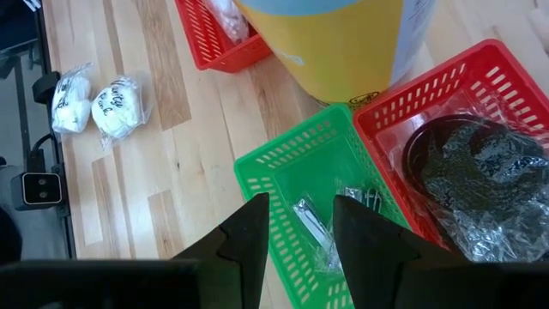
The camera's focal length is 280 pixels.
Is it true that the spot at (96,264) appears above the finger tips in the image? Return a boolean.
false
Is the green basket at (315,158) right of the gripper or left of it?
right
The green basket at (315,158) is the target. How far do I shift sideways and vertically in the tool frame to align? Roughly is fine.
right by 3 cm / down by 5 cm
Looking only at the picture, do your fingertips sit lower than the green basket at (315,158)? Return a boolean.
true
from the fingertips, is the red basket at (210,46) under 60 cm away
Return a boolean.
true
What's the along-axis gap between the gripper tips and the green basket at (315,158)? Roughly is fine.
17 cm
